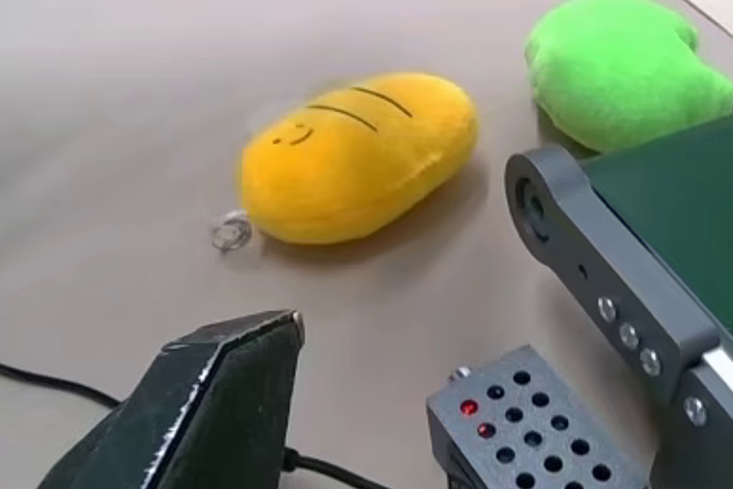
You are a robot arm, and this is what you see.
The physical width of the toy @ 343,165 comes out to 6 cm.
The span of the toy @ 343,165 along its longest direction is 11 cm.
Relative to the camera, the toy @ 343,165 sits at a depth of 29 cm.
